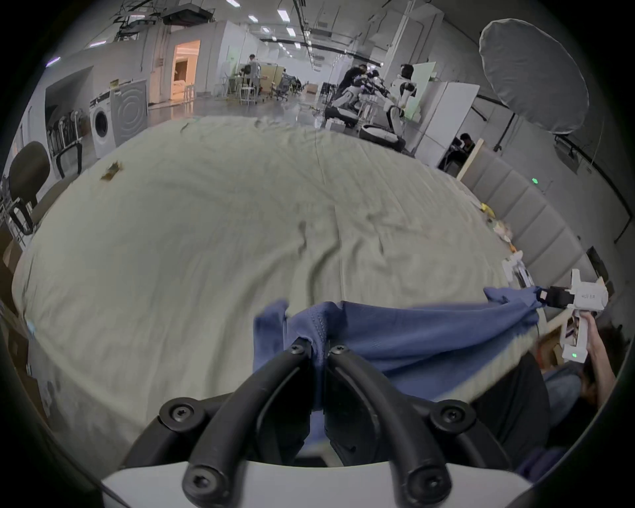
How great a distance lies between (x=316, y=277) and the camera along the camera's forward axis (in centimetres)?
25.3

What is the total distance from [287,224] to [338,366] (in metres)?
0.26

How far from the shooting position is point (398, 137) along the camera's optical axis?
2.37 meters

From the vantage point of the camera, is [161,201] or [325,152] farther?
[325,152]

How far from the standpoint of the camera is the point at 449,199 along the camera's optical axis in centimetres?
67.8

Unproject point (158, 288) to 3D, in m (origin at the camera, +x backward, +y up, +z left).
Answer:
(-0.180, -0.042, 0.200)

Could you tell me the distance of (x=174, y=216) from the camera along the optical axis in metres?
0.26

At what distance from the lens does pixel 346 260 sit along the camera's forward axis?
28.8cm

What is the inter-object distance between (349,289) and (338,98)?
4.24m

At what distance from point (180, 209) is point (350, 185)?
0.39 meters

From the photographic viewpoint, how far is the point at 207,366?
0.15 meters

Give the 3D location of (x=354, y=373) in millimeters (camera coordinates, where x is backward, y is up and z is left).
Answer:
(-68, -49, -15)

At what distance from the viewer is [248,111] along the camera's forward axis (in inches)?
118.54

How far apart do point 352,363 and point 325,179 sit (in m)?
0.44

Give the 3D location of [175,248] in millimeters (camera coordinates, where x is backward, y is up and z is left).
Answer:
(-223, 10, 205)

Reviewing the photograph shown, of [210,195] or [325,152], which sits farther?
[325,152]

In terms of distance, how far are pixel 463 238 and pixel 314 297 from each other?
0.54 metres

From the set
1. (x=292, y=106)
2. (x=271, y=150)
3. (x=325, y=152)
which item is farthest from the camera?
(x=292, y=106)

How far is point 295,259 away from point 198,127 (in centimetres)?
77.0

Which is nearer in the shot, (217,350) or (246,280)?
(217,350)

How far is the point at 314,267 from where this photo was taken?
0.861 ft

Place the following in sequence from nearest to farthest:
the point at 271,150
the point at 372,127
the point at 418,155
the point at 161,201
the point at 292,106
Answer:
1. the point at 161,201
2. the point at 271,150
3. the point at 372,127
4. the point at 418,155
5. the point at 292,106

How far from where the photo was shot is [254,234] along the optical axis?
275 mm
